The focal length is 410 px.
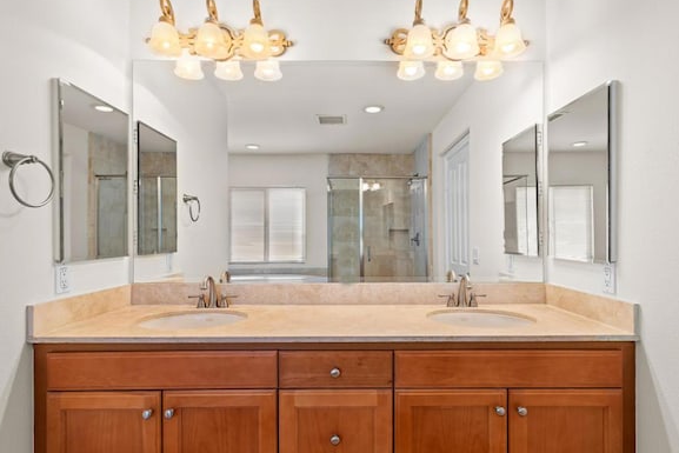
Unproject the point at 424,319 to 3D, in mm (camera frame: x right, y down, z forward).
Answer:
(363, 397, 1748)

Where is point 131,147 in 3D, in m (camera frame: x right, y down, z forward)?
(-1.03, -0.39, 2.09)

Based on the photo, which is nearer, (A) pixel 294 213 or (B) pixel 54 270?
(B) pixel 54 270

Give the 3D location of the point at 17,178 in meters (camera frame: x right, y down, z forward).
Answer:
(-1.08, -0.16, 1.42)

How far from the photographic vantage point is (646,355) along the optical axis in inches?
55.4

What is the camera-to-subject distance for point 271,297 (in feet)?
6.85

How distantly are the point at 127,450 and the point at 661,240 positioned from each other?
1.95m

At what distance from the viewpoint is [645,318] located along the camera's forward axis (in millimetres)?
1406

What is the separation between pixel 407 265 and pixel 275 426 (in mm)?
986

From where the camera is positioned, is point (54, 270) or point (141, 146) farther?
point (141, 146)

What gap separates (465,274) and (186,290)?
1.42 m

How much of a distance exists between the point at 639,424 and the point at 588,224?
0.75m

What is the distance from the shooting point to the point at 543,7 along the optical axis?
81.3 inches

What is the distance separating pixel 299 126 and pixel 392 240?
2.47 ft

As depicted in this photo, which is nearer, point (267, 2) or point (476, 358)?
point (476, 358)

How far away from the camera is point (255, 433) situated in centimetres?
147

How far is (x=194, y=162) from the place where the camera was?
2154mm

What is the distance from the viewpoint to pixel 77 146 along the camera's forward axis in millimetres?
1696

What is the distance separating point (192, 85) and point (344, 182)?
2.98ft

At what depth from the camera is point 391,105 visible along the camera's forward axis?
2117 millimetres

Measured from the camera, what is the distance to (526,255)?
81.0 inches
